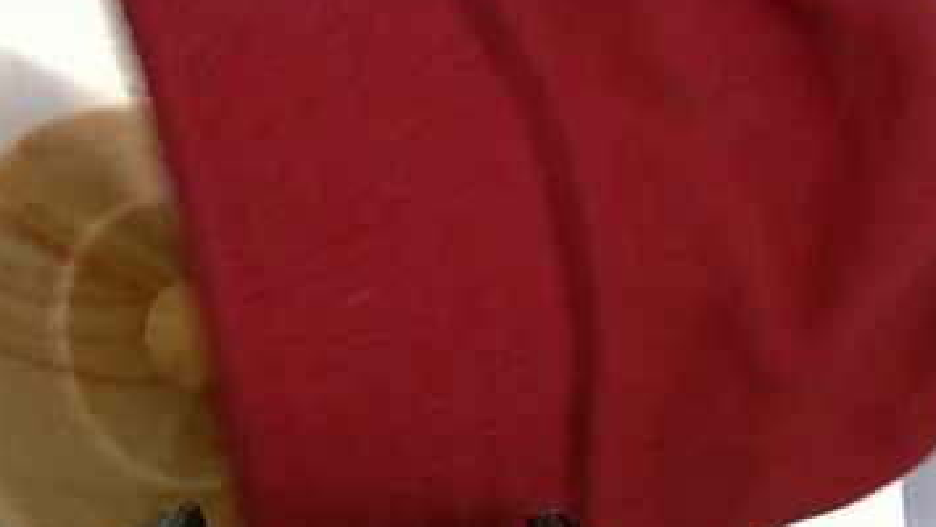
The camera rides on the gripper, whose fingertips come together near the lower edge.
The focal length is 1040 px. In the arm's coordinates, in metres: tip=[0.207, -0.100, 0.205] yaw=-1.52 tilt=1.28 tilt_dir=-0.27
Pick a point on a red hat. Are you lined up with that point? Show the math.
Red hat: at (573, 291)
Spot straight below the gripper: (369, 523)
Gap right in the image ≈ 0.021 m
Gap up in the image ≈ 0.036 m
Image right, in the arm's axes = (cos(yaw), sin(yaw)) = (cos(-1.52), sin(-1.52)) = (0.051, -0.999)
Image up, in the arm's axes = (-sin(yaw), cos(yaw)) = (0.999, 0.051)
Move = gap right × image right + gap up × image up = 0.021 × (0.051, -0.999) + 0.036 × (0.999, 0.051) = (0.037, -0.019) m
Target = tip + move = (0.207, -0.100) + (0.037, -0.019) = (0.244, -0.119) m
Distance to move = √(0.037² + (-0.019)²) = 0.042 m
Lined up (within 0.02 m)? 0.042 ≥ 0.02, so no
